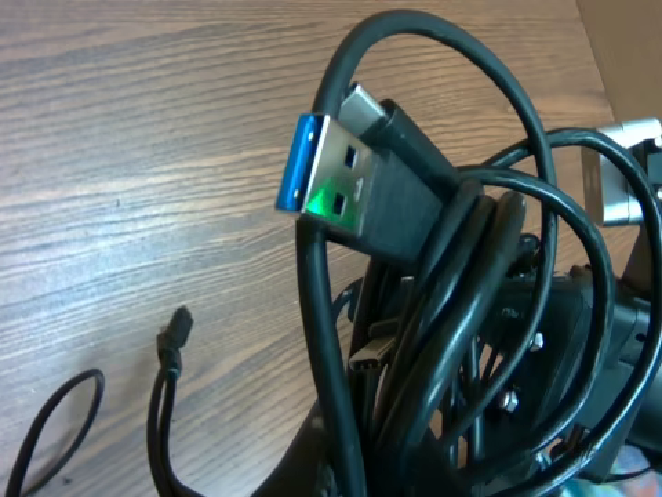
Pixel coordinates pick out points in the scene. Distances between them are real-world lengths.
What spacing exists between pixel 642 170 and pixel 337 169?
0.416 ft

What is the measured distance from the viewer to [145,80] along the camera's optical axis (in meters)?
0.38

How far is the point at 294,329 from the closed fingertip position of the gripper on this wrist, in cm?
31.5

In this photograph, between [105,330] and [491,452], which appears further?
[105,330]

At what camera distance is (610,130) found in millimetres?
159

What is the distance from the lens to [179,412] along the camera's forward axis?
0.36 metres

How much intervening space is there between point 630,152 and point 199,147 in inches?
12.92

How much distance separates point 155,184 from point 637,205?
1.103 feet

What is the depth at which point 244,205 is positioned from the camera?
15.82 inches

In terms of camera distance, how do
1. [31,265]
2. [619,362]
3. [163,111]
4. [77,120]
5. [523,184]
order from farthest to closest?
[163,111] > [77,120] > [31,265] > [619,362] > [523,184]

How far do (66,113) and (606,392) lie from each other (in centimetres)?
38.8

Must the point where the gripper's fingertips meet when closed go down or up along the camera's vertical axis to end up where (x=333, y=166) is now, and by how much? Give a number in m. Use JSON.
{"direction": "up", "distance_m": 0.048}

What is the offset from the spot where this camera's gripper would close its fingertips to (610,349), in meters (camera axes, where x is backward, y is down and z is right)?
(-0.042, -0.001, 0.082)

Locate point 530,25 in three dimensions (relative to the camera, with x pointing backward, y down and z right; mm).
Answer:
(-624, -325, 291)

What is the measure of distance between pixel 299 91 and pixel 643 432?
0.39 m

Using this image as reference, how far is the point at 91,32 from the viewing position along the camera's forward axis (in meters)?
0.37

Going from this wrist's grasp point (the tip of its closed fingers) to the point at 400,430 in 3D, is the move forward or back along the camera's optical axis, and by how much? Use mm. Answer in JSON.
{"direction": "back", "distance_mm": 19}

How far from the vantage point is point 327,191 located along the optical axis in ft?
0.25

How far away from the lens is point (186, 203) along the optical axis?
382 mm

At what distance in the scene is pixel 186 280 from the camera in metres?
0.37

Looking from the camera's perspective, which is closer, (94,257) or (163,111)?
(94,257)

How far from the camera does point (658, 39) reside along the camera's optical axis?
0.61 m

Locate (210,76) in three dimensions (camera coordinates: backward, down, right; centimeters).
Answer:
(-40.6, -15.1, -10.5)

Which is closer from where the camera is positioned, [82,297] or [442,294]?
[442,294]

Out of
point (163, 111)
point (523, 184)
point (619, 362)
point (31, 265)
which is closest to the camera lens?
point (523, 184)

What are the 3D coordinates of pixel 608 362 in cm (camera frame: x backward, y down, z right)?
(-13.9, 3.8, 9.2)

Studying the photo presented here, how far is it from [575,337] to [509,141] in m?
0.49
